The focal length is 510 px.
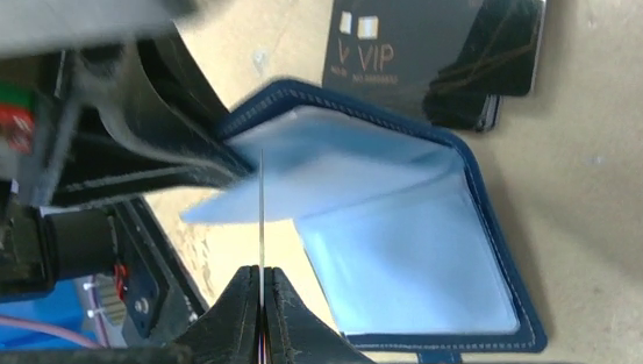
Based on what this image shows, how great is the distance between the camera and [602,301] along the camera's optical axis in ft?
0.58

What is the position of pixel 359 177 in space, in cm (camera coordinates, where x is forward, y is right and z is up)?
(19.7, 1.4, 0.2)

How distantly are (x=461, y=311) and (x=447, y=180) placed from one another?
5.2cm

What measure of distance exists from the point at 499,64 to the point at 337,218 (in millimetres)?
95

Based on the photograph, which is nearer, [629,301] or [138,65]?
[138,65]

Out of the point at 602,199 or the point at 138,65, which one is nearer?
the point at 138,65

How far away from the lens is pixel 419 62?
8.19 inches

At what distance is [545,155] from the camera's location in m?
0.19

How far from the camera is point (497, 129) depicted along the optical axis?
199mm

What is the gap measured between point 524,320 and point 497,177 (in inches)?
2.10

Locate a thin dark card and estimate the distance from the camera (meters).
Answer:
[261, 202], 0.216 meters

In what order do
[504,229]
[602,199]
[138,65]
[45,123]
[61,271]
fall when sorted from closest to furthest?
[45,123] → [138,65] → [602,199] → [504,229] → [61,271]

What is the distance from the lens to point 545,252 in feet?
0.62

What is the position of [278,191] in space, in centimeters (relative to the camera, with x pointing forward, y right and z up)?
(20.9, -1.8, -0.4)

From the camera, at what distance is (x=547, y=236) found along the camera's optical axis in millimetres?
188

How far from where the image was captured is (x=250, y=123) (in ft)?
0.51

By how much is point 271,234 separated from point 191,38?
0.16 metres

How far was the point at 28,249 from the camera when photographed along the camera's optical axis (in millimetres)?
379
